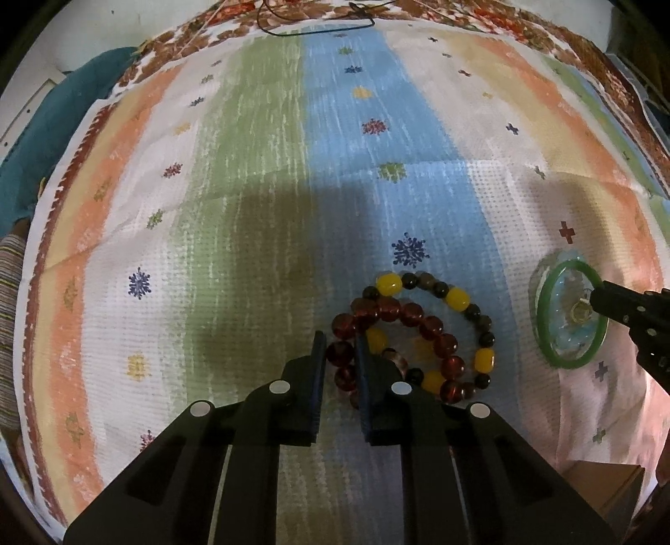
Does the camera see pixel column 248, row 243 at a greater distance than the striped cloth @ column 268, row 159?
Nope
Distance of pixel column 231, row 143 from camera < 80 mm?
Nope
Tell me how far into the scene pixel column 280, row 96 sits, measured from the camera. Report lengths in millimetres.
207 mm
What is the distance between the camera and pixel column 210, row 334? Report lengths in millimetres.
135 mm
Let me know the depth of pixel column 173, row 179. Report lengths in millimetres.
181 mm
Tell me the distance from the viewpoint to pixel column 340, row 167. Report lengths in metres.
0.170 m
